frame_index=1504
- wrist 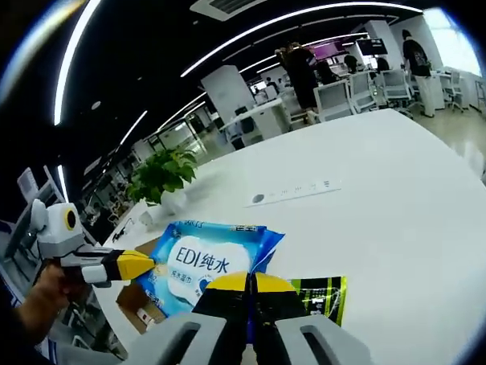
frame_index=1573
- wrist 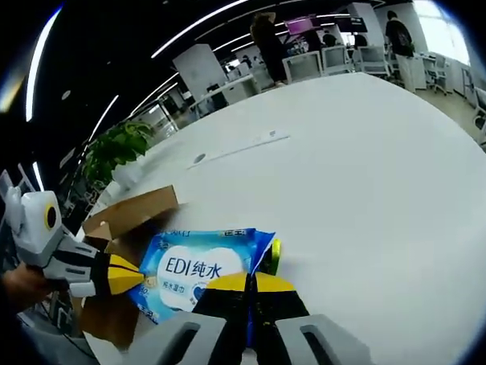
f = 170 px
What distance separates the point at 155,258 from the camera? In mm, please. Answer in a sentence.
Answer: That's 170 millimetres.
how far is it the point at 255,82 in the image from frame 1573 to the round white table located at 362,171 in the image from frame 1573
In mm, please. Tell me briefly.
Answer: roughly 3289 millimetres
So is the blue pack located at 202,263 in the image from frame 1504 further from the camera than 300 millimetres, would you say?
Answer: no
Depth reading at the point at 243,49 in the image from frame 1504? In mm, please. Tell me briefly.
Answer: About 4104 millimetres.
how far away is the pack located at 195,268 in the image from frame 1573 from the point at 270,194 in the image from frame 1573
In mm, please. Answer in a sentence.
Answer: The distance is about 141 millimetres.
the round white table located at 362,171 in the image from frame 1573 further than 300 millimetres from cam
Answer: no
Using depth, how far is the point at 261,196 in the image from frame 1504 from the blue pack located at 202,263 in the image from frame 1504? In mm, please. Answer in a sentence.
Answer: That's roughly 396 millimetres.
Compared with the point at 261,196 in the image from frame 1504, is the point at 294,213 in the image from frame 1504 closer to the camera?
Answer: yes
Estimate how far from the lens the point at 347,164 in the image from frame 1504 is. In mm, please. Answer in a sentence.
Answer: I'd say 436 millimetres.
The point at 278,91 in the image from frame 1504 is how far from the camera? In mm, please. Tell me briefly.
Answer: About 5007 millimetres from the camera.
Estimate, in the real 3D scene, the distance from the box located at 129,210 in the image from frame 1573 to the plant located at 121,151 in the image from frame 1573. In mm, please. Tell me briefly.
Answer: About 507 millimetres apart.
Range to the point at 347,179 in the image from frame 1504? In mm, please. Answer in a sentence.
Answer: It's roughly 387 millimetres from the lens.
